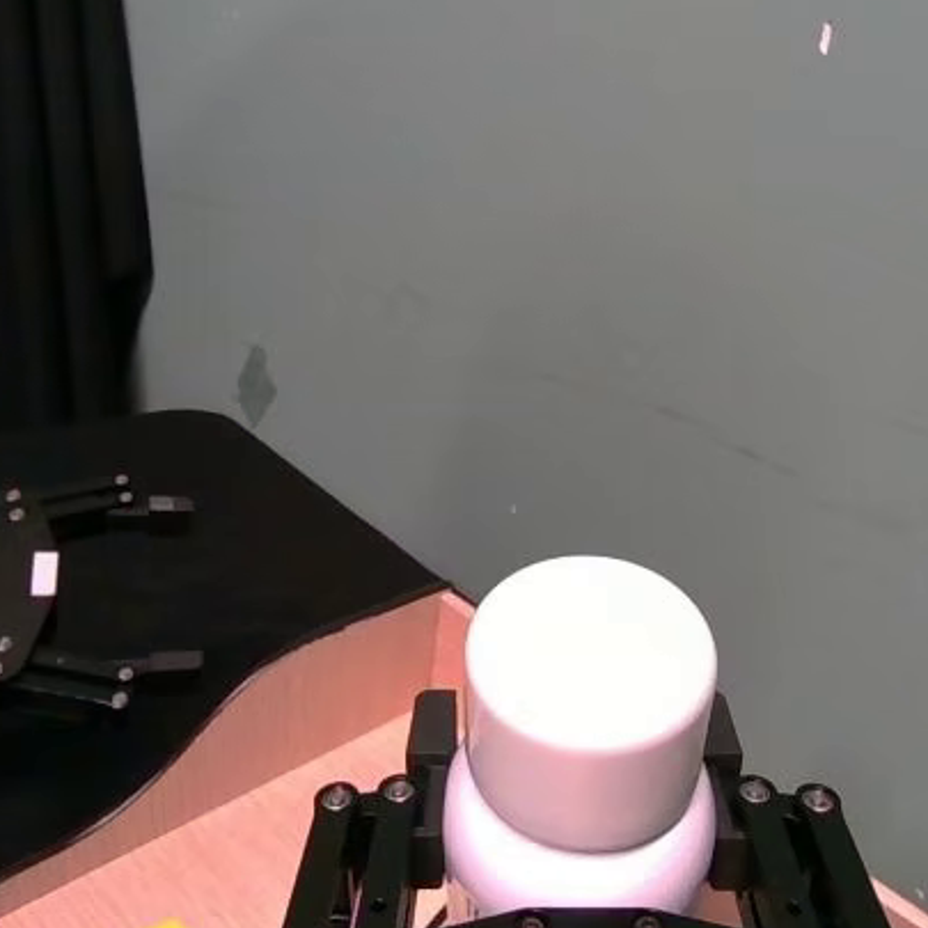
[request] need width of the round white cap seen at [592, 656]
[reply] Around 3.1 centimeters
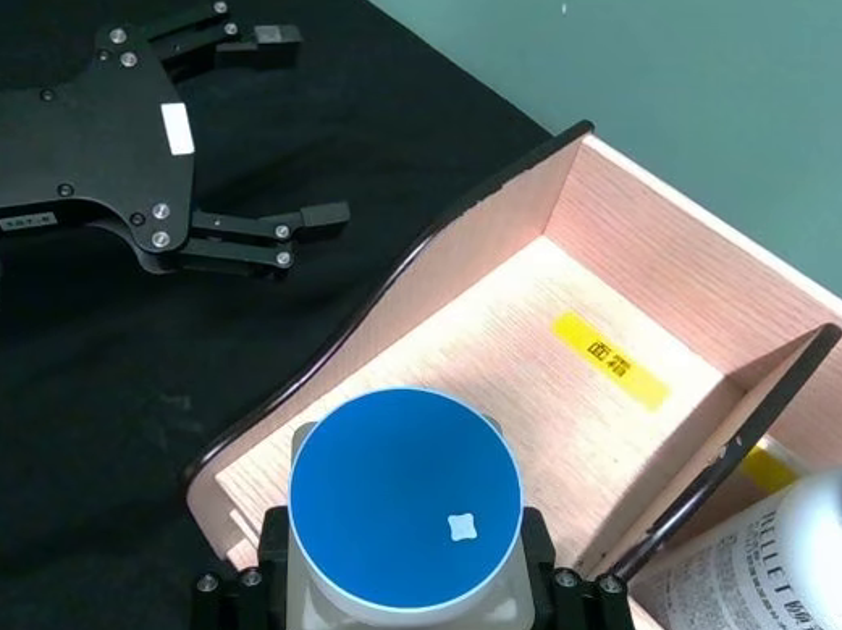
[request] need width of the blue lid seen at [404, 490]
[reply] Around 4.6 centimeters
